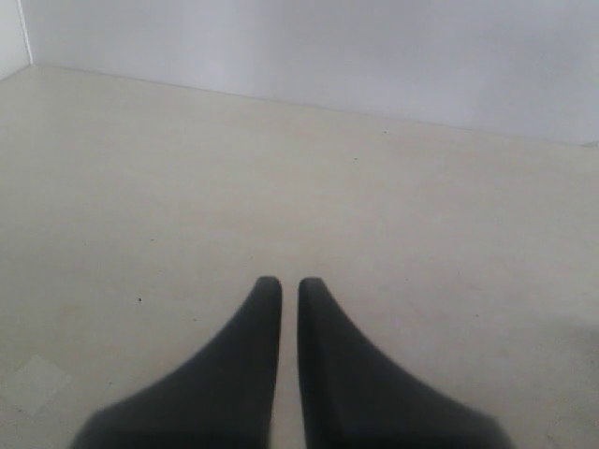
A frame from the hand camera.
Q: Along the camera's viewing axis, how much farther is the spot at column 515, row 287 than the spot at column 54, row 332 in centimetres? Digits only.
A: 7.9
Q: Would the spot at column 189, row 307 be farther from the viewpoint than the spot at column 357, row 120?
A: No
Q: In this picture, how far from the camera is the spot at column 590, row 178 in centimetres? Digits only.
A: 56.9
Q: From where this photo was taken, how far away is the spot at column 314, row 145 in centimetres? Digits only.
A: 57.5
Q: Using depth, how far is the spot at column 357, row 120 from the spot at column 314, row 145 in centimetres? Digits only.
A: 10.7
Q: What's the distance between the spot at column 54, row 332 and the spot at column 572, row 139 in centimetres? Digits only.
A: 65.7
